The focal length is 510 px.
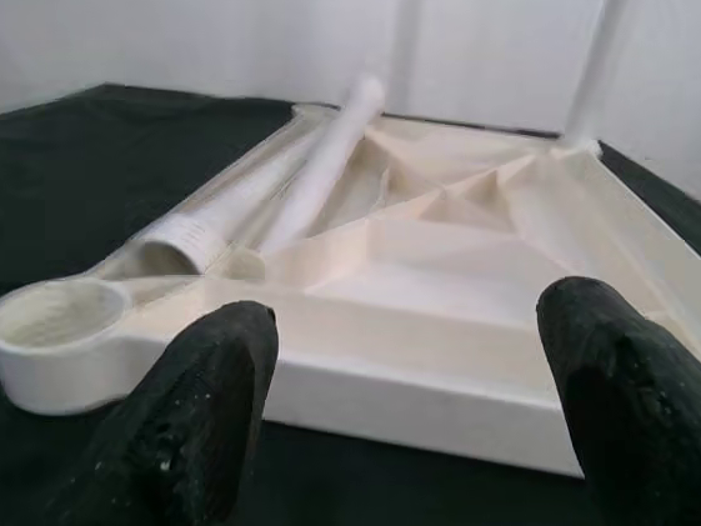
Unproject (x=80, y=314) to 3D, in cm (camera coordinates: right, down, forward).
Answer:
(-11.2, 2.1, 21.3)

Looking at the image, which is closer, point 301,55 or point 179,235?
point 179,235

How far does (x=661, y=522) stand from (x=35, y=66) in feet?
3.411

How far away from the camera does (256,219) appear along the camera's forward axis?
1.005ft

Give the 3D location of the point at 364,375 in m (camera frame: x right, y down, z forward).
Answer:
(0.005, 0.043, 0.195)

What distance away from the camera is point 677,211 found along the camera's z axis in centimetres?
49.6

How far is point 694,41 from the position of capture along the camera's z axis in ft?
2.658

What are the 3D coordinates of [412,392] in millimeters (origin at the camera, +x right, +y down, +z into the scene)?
(24, 50, 194)

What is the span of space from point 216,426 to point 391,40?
849 millimetres

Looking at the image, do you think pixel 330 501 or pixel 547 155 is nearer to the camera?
pixel 330 501

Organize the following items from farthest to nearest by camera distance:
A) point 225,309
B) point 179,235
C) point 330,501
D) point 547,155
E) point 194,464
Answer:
point 547,155
point 179,235
point 330,501
point 225,309
point 194,464

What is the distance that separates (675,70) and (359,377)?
3.019ft

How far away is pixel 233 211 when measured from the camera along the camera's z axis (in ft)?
1.006

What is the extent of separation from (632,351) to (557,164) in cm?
47.8

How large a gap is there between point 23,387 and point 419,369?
0.155 m

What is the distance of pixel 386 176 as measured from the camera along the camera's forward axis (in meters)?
0.420

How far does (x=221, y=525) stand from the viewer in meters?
0.073

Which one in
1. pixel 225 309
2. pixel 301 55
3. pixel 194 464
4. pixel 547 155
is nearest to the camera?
pixel 194 464

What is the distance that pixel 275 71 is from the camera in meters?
0.847

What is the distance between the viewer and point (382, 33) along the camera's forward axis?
2.681 feet

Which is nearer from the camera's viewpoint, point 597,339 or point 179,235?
point 597,339

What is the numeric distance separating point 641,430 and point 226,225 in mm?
253

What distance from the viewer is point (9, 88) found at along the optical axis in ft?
2.852
